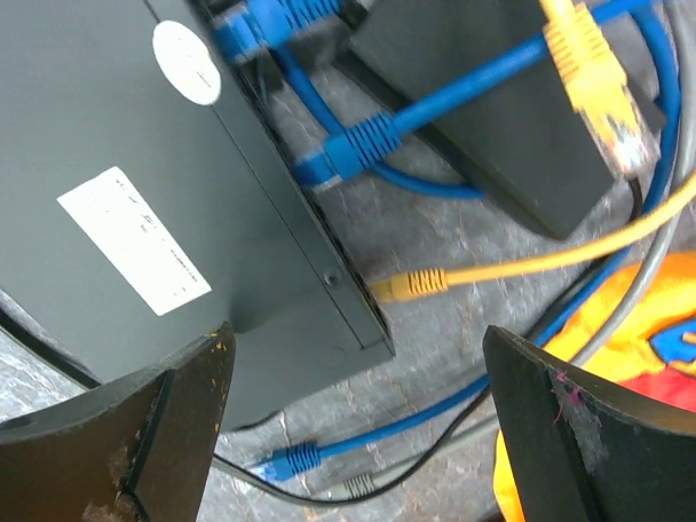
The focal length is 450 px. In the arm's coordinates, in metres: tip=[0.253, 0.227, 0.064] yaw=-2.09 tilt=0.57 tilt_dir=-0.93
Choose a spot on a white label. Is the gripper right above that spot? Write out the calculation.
White label: pixel (105, 205)
Where the gripper would land: (350, 324)
Offset right in the picture ≈ -0.073 m
Offset up in the picture ≈ 0.046 m
Picture right, in the arm's axes = (cos(yaw), sin(yaw)) = (cos(-2.09), sin(-2.09)) = (-0.496, -0.868)
Picture up, in the arm's axes = (-sin(yaw), cos(yaw)) = (0.868, -0.496)
Move = offset right × picture right + offset up × picture up = -0.073 × (-0.496, -0.868) + 0.046 × (0.868, -0.496) = (0.076, 0.041) m
Goal = tip + move = (0.253, 0.227) + (0.076, 0.041) = (0.329, 0.268) m
Distance to move = √(0.076² + 0.041²) = 0.086 m
Lined up (within 0.02 m)? 0.086 ≥ 0.02, so no
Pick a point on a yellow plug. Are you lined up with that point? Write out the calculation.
Yellow plug: pixel (588, 68)
Where the gripper would land: (350, 324)
Offset right in the picture ≈ 0.055 m
Offset up in the picture ≈ 0.081 m
Picture right, in the arm's axes = (cos(yaw), sin(yaw)) = (cos(-2.09), sin(-2.09)) = (-0.496, -0.868)
Picture up, in the arm's axes = (-sin(yaw), cos(yaw)) = (0.868, -0.496)
Move = offset right × picture right + offset up × picture up = 0.055 × (-0.496, -0.868) + 0.081 × (0.868, -0.496) = (0.043, -0.088) m
Goal = tip + move = (0.253, 0.227) + (0.043, -0.088) = (0.296, 0.139) m
Distance to move = √(0.043² + (-0.088)²) = 0.098 m
Lined up (within 0.02 m)? 0.098 ≥ 0.02, so no
